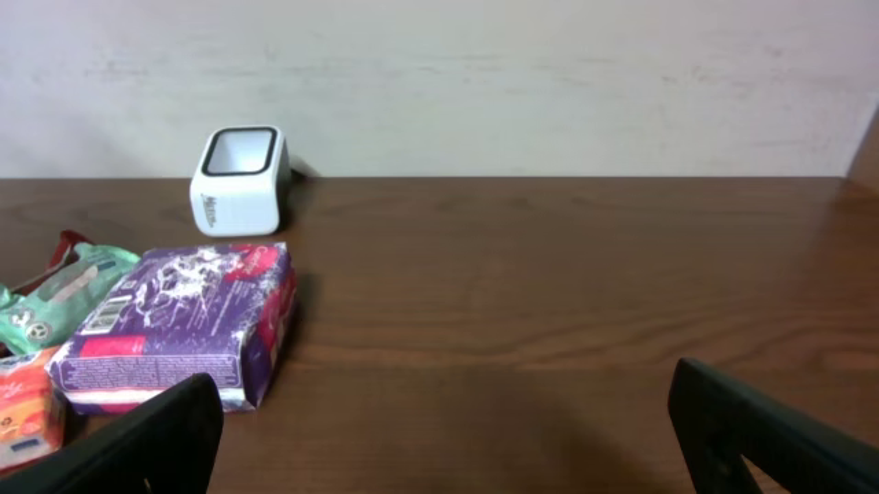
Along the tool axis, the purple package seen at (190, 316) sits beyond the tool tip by 16 cm.
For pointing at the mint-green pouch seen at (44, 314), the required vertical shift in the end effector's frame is down.
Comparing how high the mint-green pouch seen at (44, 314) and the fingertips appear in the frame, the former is higher.
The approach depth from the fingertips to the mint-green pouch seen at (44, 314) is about 19 cm.
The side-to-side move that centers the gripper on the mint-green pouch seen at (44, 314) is 28 cm left.
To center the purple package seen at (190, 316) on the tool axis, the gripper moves 16 cm left and 9 cm down.
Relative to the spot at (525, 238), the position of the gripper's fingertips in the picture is lower.
